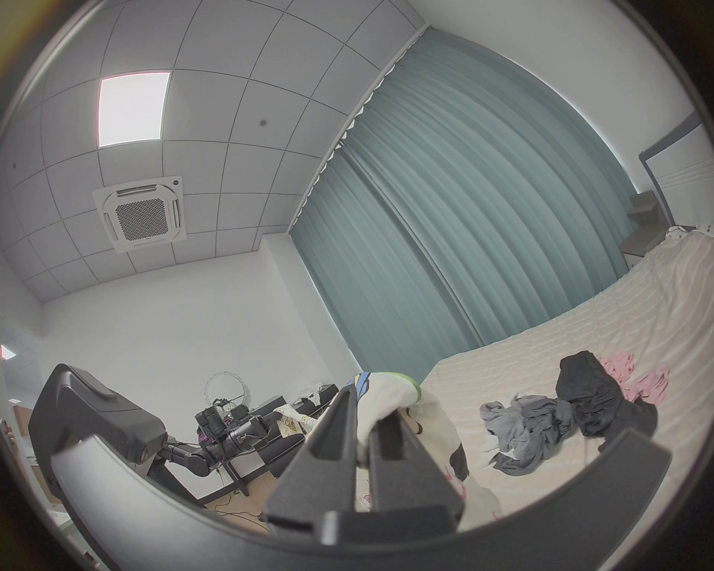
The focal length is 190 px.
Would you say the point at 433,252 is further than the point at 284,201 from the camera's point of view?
No

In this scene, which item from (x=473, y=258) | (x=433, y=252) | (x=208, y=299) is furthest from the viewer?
(x=208, y=299)

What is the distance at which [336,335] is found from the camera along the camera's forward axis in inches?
103.72

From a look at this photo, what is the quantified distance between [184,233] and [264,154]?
136.6 centimetres

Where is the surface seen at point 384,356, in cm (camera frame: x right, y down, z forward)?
(33.3, 85.4, 222.9)

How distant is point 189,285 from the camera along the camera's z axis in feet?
6.976

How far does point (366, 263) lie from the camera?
210.2 cm

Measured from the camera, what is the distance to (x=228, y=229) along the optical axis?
226.6cm

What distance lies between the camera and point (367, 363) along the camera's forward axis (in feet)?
8.026

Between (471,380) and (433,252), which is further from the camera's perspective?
(433,252)

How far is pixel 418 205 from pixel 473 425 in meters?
1.584

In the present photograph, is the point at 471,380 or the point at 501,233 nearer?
the point at 471,380

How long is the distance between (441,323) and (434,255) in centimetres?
61.5

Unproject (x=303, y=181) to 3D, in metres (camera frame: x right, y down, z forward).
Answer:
(-0.704, -1.374, 2.296)

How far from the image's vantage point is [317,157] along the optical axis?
204.9cm

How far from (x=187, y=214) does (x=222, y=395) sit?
2098mm

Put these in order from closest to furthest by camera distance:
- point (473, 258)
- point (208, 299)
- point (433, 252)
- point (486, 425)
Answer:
point (486, 425) → point (473, 258) → point (433, 252) → point (208, 299)

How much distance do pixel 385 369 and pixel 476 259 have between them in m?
1.579

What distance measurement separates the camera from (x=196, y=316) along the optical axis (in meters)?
2.020

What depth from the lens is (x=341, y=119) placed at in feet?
5.600

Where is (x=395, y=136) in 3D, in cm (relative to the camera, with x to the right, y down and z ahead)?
(36.0, -139.1, 150.9)

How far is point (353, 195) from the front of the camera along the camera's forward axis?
6.596 ft

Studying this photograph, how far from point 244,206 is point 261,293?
4.094ft
